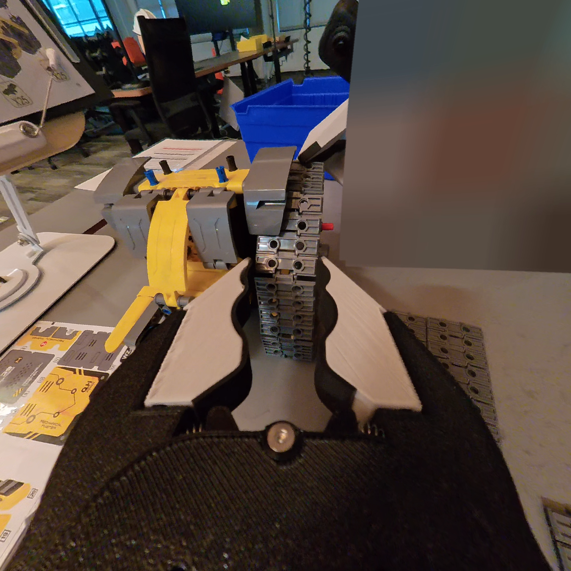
**the sticker sheet at (52, 371) or the point at (30, 279) nearer to camera**
sticker sheet at (52, 371)

**the grey table at (463, 293) or the point at (285, 355) nearer to camera**
point at (285, 355)

**the grey link track at (285, 309) or the blue bin at (287, 114) nearer to camera**
grey link track

**the point at (468, 526) or the point at (365, 317) nearer to camera**
point at (468, 526)

